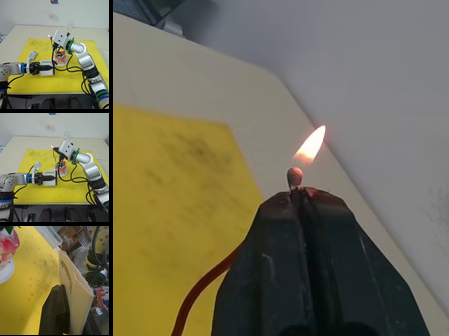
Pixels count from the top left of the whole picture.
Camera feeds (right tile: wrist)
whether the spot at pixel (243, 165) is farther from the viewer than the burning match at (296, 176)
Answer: yep
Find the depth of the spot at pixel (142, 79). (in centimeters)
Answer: 50.5 centimeters
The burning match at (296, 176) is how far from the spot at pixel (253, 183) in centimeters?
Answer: 37.2 centimeters
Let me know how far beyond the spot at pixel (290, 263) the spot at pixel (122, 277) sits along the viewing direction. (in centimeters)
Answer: 21.0 centimeters
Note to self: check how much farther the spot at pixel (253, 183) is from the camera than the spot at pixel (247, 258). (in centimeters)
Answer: 40.9 centimeters
